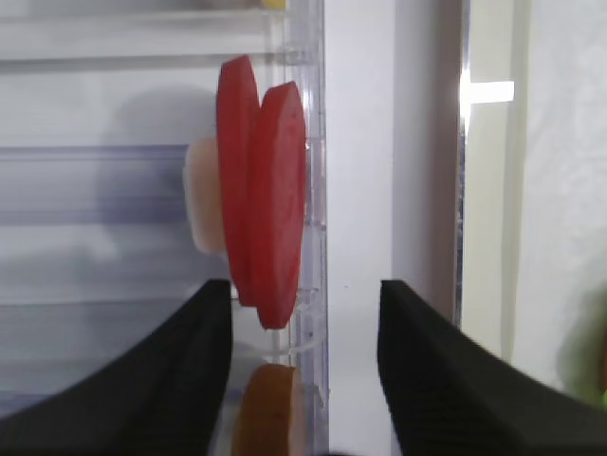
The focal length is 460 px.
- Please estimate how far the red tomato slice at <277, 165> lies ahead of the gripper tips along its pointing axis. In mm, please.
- 24mm in the pointing direction.
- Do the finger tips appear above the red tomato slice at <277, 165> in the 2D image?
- No.
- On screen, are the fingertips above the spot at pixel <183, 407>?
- Yes.
